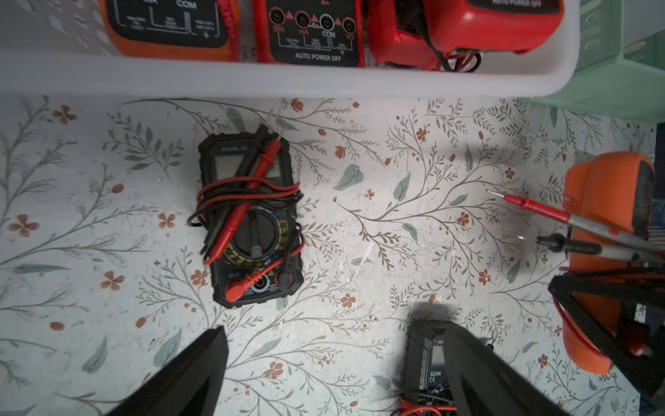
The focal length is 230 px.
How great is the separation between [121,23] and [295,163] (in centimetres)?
13.4

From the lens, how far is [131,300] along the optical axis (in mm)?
178

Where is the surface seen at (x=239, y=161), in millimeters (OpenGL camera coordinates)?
(-68, 33, -172)

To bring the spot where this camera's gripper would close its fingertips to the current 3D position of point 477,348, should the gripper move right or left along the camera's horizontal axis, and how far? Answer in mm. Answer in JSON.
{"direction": "right", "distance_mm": 49}

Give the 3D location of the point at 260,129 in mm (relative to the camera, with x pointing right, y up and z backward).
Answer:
(-51, 53, -168)

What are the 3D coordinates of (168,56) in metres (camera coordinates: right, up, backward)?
(-0.104, 0.090, -0.148)

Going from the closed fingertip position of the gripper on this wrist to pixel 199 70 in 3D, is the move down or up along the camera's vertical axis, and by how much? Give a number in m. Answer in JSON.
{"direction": "up", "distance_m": 0.103}

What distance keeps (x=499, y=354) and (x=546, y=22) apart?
333mm

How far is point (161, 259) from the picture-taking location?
0.184m

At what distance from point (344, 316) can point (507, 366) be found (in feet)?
0.580

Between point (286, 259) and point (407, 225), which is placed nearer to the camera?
point (286, 259)

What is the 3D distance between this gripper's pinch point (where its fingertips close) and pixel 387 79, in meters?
0.120

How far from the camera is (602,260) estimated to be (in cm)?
18.6

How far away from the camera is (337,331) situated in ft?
0.757

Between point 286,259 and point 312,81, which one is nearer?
point 312,81

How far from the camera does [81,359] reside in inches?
6.70

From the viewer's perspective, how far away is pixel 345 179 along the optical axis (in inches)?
9.01

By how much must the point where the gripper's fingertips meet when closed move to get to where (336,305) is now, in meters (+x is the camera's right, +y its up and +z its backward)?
(0.005, -0.039, -0.134)

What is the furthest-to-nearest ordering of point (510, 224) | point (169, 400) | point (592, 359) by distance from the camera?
point (510, 224), point (592, 359), point (169, 400)

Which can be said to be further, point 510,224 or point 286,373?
point 510,224

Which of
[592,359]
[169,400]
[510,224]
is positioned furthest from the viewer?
[510,224]

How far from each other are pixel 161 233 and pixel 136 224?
18 mm

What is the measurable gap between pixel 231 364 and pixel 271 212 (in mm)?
133

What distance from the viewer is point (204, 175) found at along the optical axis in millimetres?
165

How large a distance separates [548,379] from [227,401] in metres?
0.420

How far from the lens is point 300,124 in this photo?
0.214 meters

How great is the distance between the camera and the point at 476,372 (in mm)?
75
